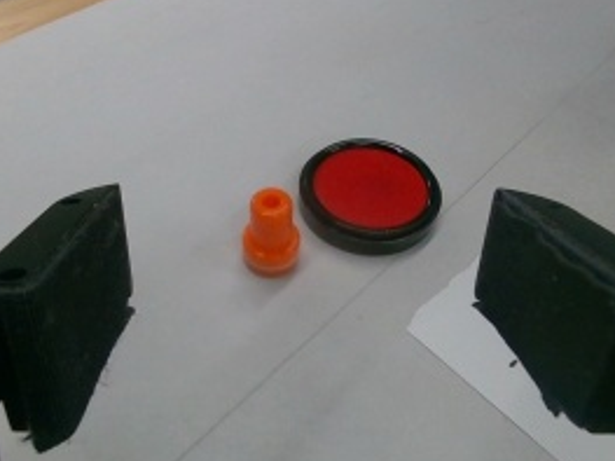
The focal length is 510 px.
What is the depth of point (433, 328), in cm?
21.4
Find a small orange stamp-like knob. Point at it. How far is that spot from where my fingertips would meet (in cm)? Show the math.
Where the fingertips would meet: at (293, 244), depth ≈ 10.8 cm
Small orange stamp-like knob: at (272, 237), depth ≈ 21.3 cm
Forward = object depth − fingertip depth = 21.3 − 10.8 = 10.5 cm
Right of the fingertips ≈ -0.4 cm
Down from the fingertips ≈ -0.8 cm
Distance = √(forward² + right² + down²) = √(10.5² + (-0.4)² + (-0.8)²) = 10.5 cm
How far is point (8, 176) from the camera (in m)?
0.263
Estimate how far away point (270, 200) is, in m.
0.211
